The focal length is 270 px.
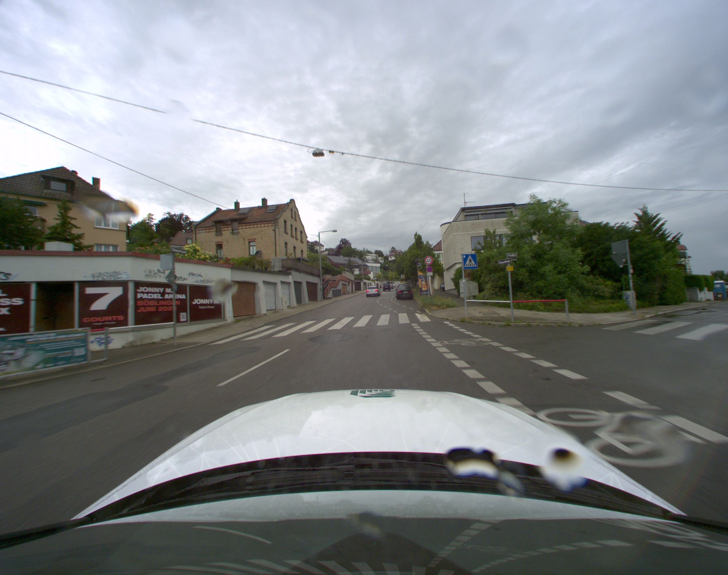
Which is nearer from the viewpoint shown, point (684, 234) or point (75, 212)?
point (75, 212)

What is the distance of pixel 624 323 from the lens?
35.8ft

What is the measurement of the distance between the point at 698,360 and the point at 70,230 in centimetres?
3050

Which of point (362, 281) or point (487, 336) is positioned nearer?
point (487, 336)

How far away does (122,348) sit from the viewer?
32.6 ft

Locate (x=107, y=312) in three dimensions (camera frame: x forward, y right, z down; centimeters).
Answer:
(1000, -959, 96)

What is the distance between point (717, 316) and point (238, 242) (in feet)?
132

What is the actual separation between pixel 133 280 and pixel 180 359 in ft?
17.6

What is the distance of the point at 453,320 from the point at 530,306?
16.8 feet

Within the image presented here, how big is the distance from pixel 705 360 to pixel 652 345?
142 cm

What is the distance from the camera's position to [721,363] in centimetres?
493

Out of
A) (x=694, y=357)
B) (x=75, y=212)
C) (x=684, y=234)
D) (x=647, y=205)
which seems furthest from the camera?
(x=647, y=205)

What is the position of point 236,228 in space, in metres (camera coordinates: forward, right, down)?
(35.31, -17.24, -7.34)

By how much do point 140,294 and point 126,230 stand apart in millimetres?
21994

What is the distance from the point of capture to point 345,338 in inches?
362

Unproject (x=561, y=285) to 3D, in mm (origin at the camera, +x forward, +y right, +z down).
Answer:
(15106, 10662, -31)

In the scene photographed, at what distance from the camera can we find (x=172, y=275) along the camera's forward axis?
1207cm

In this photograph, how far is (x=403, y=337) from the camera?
28.8ft

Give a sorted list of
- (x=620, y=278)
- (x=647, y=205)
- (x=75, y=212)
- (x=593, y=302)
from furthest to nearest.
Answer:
(x=647, y=205)
(x=75, y=212)
(x=620, y=278)
(x=593, y=302)

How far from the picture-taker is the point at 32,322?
9.12 meters

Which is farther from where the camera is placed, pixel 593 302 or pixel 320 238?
pixel 320 238

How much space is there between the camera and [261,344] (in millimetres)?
9012

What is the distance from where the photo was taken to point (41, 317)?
941 cm
